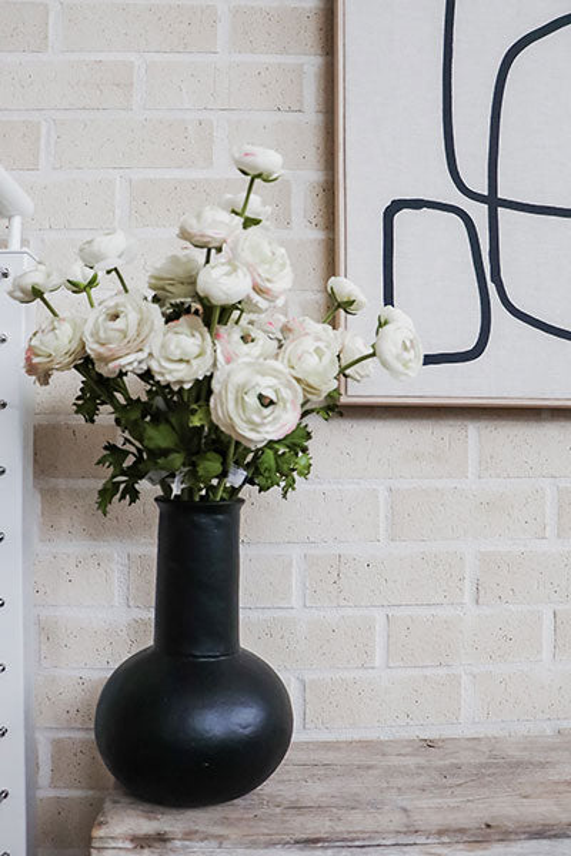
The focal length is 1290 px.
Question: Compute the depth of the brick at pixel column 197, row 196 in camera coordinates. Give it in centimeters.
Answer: 189.6 centimeters

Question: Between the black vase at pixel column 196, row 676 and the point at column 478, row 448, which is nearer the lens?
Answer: The black vase at pixel column 196, row 676

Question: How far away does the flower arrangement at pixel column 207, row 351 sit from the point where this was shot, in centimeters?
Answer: 150.0 centimeters

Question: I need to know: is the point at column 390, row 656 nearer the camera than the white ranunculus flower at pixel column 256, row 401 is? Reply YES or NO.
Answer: NO

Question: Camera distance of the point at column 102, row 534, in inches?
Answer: 73.8 inches

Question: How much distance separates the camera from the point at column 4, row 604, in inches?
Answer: 69.9 inches

